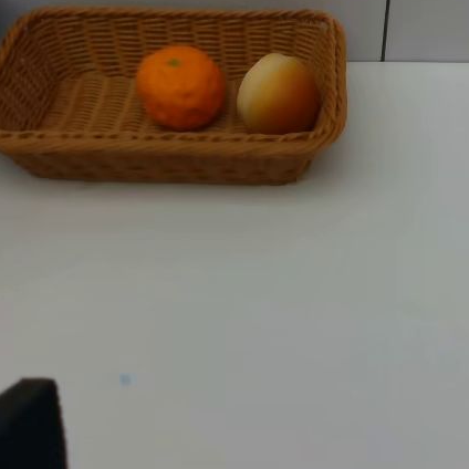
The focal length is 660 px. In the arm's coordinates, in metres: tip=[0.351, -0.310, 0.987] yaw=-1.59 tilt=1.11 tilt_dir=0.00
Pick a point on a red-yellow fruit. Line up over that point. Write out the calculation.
Red-yellow fruit: at (278, 94)
Going straight down, the gripper lands: below the picture
Gap right in the picture ~ -0.024 m
Gap up in the picture ~ 0.374 m
Picture right, in the arm's axes = (cos(yaw), sin(yaw)) = (cos(-1.59), sin(-1.59)) = (-0.019, -1.000)
Picture up, in the arm's axes = (-sin(yaw), cos(yaw)) = (1.000, -0.019)
Move = gap right * picture right + gap up * picture up = -0.024 * (-0.019, -1.000) + 0.374 * (1.000, -0.019) = (0.374, 0.017) m
New position = tip + move = (0.351, -0.310) + (0.374, 0.017) = (0.725, -0.293) m
Distance to move = sqrt(0.374**2 + 0.017**2) = 0.374 m
Lined up to begin with (within 0.02 m)? 0.374 >= 0.02, so no
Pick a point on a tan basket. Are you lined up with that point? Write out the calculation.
Tan basket: at (153, 148)
Going straight down, the gripper lands: below the picture
Gap right in the picture ~ -0.116 m
Gap up in the picture ~ 0.318 m
Picture right, in the arm's axes = (cos(yaw), sin(yaw)) = (cos(-1.59), sin(-1.59)) = (-0.019, -1.000)
Picture up, in the arm's axes = (-sin(yaw), cos(yaw)) = (1.000, -0.019)
Move = gap right * picture right + gap up * picture up = -0.116 * (-0.019, -1.000) + 0.318 * (1.000, -0.019) = (0.320, 0.110) m
New position = tip + move = (0.351, -0.310) + (0.320, 0.110) = (0.671, -0.200) m
Distance to move = sqrt(0.320**2 + 0.110**2) = 0.338 m
Lined up (within 0.02 m)? 0.338 >= 0.02, so no
